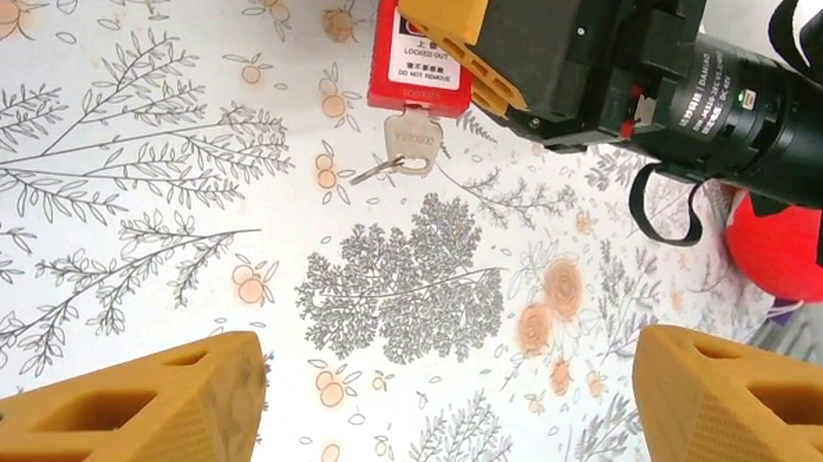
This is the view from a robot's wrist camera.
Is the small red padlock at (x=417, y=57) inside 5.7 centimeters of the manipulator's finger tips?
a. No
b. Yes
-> a. No
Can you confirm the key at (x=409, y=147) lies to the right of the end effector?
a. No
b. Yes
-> a. No
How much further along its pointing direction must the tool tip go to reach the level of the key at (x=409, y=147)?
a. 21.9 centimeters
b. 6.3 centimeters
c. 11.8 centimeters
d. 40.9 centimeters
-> c. 11.8 centimeters
